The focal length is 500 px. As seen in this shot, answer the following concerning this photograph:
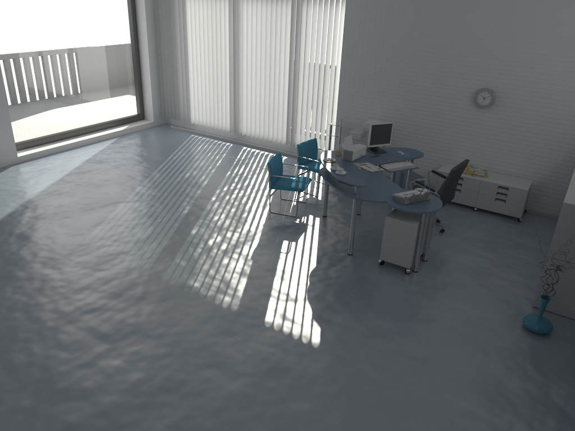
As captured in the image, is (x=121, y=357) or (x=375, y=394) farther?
(x=121, y=357)

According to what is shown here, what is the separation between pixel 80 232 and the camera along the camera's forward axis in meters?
6.06

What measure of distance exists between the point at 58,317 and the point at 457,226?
16.1ft

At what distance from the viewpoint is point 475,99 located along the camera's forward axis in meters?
7.00

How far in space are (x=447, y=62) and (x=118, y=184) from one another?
5133mm

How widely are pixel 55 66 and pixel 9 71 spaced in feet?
2.74

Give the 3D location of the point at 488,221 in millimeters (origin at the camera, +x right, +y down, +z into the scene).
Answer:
(2754, 88, 6812)

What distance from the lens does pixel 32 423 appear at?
11.4 ft

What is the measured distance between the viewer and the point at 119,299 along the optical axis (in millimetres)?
4846

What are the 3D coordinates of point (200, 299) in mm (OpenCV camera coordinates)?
(-853, 826, 4897)

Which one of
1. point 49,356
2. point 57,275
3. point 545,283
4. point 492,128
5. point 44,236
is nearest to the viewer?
point 49,356

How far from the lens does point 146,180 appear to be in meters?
7.69

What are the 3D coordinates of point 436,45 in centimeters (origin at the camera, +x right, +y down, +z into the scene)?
(212, -242, 708)

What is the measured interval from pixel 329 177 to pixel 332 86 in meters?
2.92

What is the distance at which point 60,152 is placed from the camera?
8753 mm

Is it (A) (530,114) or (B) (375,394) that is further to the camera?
(A) (530,114)

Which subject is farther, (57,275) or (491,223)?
(491,223)

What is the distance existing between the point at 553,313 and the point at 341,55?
494 centimetres

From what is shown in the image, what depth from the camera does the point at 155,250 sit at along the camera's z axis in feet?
18.9

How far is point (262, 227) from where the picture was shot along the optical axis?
639cm

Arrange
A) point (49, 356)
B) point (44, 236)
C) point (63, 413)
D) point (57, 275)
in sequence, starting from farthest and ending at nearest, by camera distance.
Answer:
point (44, 236), point (57, 275), point (49, 356), point (63, 413)

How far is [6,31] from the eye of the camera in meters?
7.81

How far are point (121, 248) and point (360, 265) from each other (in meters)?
2.74
